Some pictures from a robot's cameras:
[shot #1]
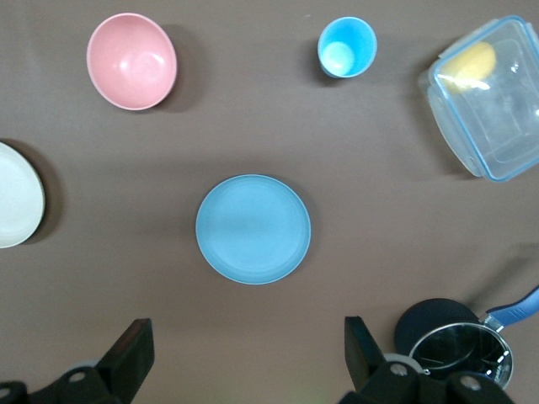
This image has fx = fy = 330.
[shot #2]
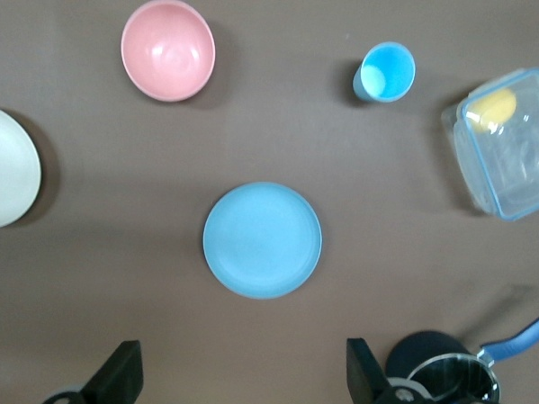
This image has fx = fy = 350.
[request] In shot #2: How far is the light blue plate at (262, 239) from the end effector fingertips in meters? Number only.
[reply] 0.442
